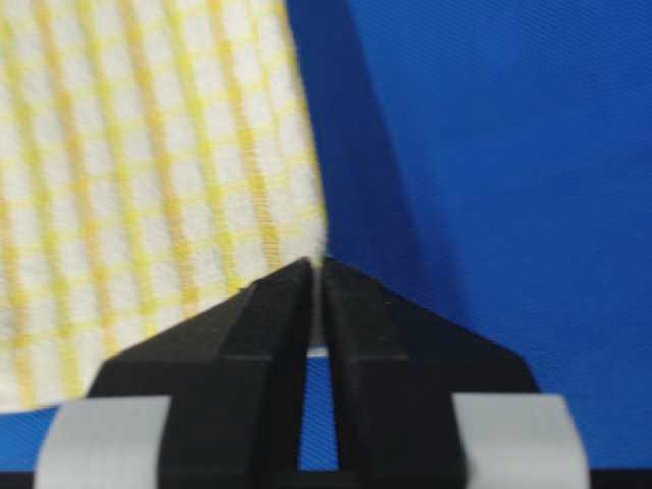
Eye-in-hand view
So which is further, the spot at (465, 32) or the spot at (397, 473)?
spot at (465, 32)

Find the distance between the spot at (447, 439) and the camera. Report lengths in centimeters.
7.8

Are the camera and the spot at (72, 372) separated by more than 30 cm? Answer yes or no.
no

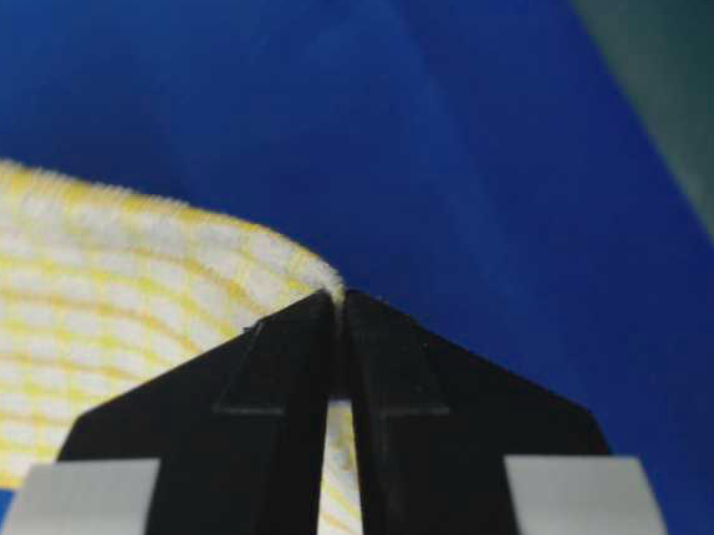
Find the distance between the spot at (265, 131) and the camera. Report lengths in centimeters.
32.7

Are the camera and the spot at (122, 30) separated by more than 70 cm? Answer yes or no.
no

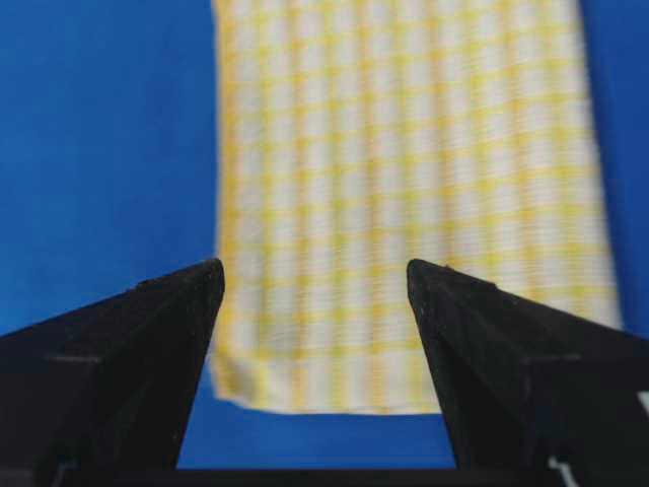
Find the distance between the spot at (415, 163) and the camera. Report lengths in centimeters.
23.4

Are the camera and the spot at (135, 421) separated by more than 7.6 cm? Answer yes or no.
yes

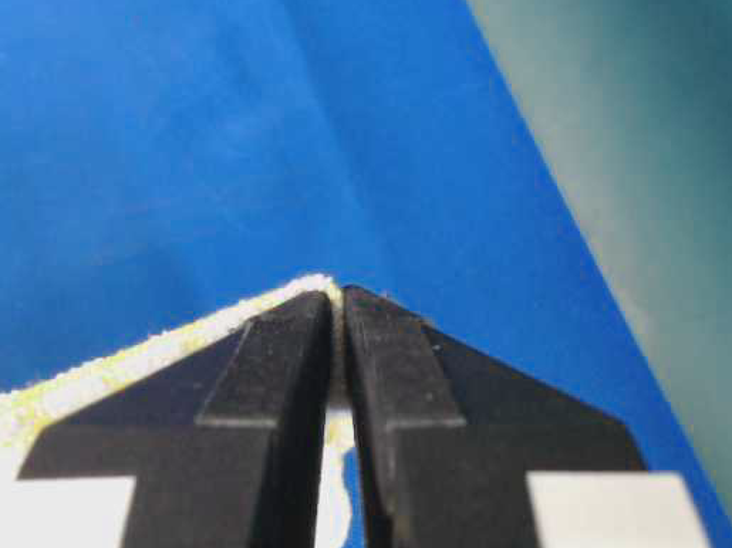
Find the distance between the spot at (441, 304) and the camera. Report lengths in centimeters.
32.5

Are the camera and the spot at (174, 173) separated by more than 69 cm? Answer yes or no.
no

